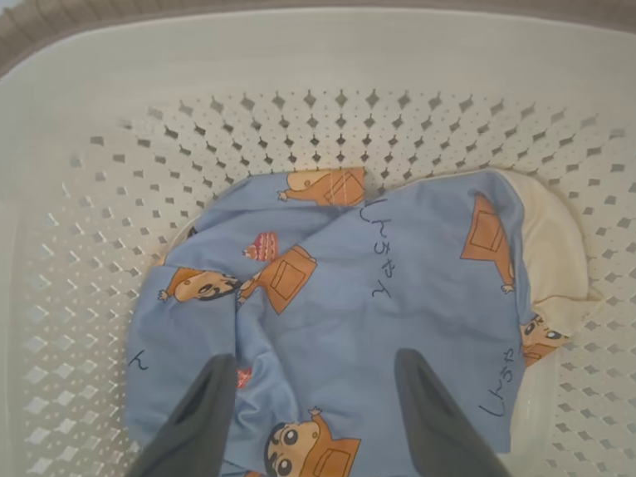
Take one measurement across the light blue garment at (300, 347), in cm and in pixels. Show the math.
Actual span: about 21.7 cm
Opposite edges: (127, 350), (519, 344)
Apparent span = sqrt((519 - 127)^2 + (350 - 344)^2) = 392 px
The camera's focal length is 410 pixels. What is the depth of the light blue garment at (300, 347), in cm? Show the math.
Distance from the camera = focal length * actual span / apparent span = 410 * 21.7 / 392 = 22.7 cm
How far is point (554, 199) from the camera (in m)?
0.20
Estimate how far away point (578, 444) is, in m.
0.22
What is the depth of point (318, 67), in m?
0.14
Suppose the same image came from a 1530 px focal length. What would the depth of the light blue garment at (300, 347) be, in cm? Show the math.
Distance from the camera = focal length * actual span / apparent span = 1530 * 21.7 / 392 = 84.7 cm
